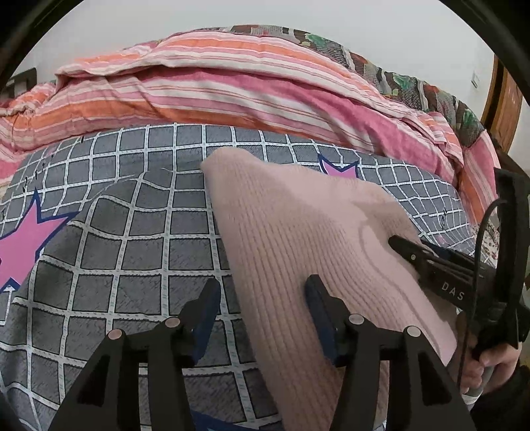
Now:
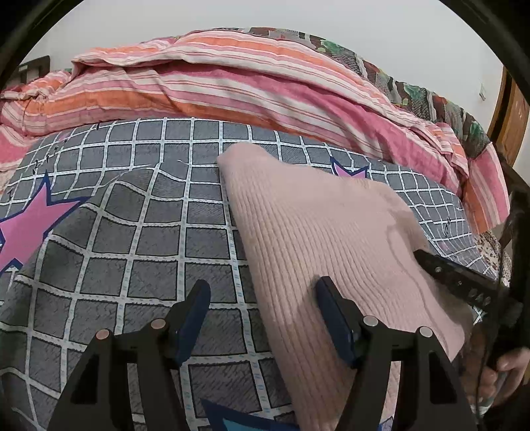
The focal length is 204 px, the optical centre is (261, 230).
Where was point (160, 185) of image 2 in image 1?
[145, 195]
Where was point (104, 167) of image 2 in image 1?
[91, 181]
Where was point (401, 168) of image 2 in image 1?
[394, 161]
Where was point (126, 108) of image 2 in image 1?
[109, 118]
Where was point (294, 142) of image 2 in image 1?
[280, 141]
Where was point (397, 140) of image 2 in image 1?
[388, 132]
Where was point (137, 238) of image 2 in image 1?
[122, 253]
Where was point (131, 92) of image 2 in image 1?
[113, 101]
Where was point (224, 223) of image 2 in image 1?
[208, 231]
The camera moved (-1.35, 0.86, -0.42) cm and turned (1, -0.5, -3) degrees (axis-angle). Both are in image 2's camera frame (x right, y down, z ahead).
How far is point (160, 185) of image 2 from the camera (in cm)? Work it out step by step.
In image 1: (145, 195)
Lens distortion: too large to triangulate
Depth by eye ≈ 20.4 cm
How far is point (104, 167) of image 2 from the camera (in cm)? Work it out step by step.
In image 1: (91, 181)
Lens distortion: too large to triangulate
Depth by eye ≈ 20.2 cm
